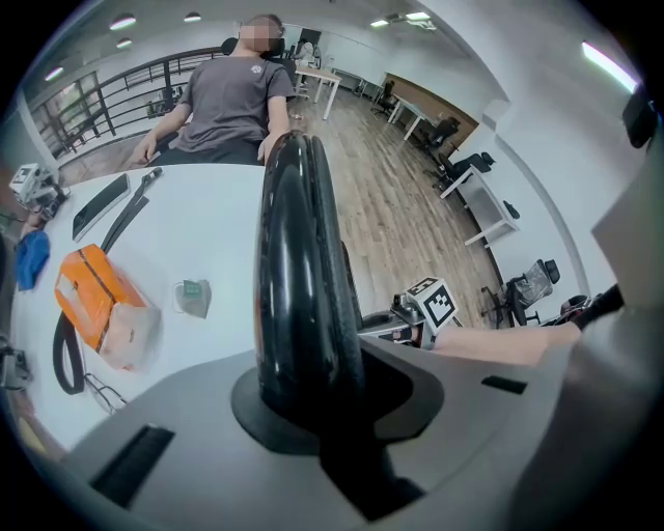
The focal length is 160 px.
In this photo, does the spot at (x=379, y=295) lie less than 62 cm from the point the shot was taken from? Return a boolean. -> false
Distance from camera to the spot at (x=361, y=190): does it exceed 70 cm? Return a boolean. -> true
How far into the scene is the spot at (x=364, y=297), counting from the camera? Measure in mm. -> 1090 mm
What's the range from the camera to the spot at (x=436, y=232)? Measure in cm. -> 174 cm
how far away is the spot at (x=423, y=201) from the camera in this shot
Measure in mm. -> 1944 mm
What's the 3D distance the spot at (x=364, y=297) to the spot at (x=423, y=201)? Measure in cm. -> 176 cm
